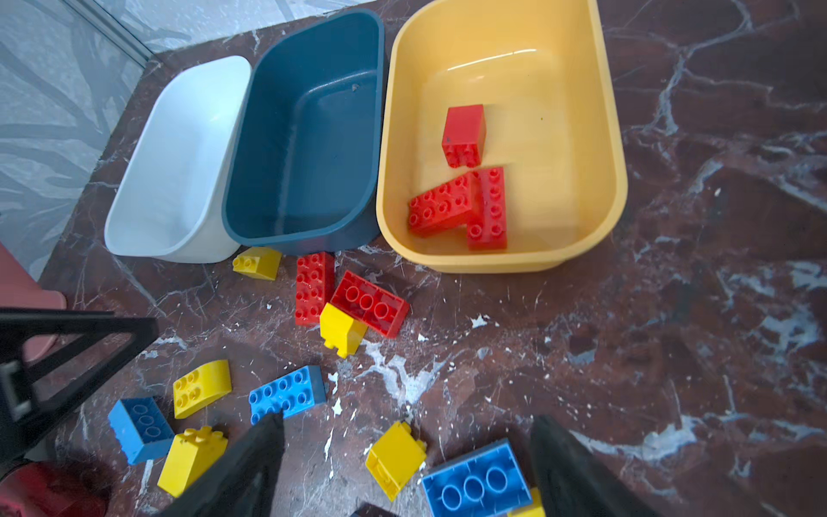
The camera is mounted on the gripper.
jaw tips to the yellow brick at (x=396, y=451) forward along the tool axis:
68 millimetres.
wrist cam up-down from the tool axis to the blue brick at (x=474, y=481):
Down 123 millimetres.
fingertips to the blue brick at (x=474, y=481) along approach axis:
50 millimetres.
Gripper-view vertical move to the yellow brick at (x=396, y=451):
Down.
sideways alignment to the yellow brick at (x=396, y=451):
Left 2 millimetres.
the blue brick at (x=474, y=481) L/R of the gripper:
Right.
